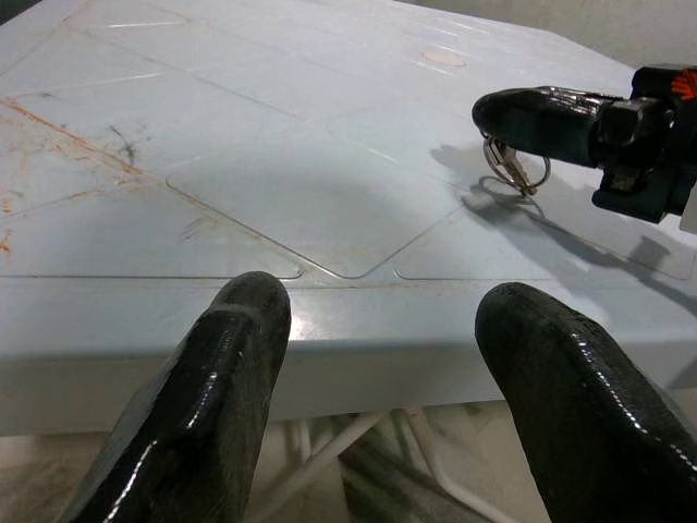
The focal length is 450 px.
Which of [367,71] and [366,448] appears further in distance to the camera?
[366,448]

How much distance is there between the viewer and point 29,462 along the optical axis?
0.802m

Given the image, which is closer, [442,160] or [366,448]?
[442,160]

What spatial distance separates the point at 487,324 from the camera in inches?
3.96

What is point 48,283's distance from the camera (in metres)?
0.137

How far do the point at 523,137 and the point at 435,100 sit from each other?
0.159 metres

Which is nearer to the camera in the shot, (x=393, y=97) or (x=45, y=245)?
(x=45, y=245)

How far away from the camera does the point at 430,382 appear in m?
0.172

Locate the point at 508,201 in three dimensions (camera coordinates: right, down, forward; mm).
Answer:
(82, -32, 238)

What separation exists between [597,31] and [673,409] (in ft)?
3.418

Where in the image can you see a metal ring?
(510,166)

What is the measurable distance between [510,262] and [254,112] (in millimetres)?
177

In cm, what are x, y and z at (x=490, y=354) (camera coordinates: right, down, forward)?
(3.0, 2.1, 10.0)

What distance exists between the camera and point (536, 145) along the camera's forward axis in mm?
207

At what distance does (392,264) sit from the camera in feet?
0.583

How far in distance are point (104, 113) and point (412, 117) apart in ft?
0.634

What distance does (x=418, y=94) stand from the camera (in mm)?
359

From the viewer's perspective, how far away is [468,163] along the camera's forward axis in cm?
26.7
